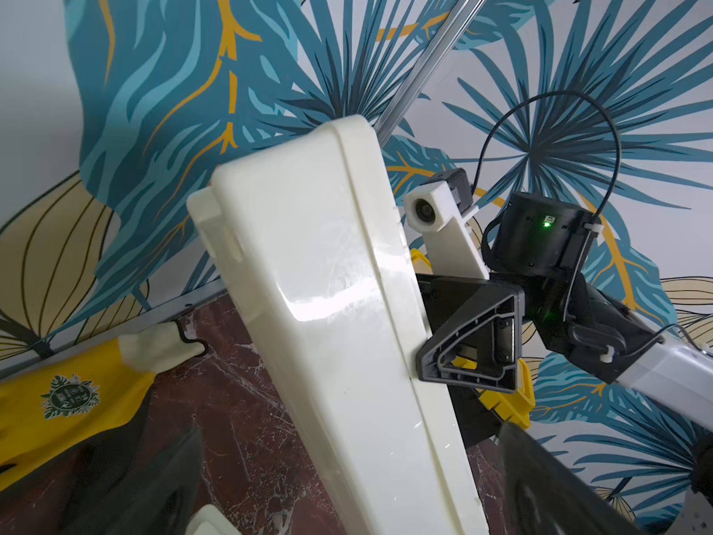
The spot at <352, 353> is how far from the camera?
The camera depth at the spot at <352, 353> is 0.15 m.
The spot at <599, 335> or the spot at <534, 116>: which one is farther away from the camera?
Given the spot at <599, 335> and the spot at <534, 116>, the farther one from the lens is the spot at <534, 116>.
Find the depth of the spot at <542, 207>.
The range from the camera to the spot at <542, 207> is 0.25 m.
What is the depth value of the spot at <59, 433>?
Seen from the camera, the spot at <59, 433> lies at a depth of 0.25 m.
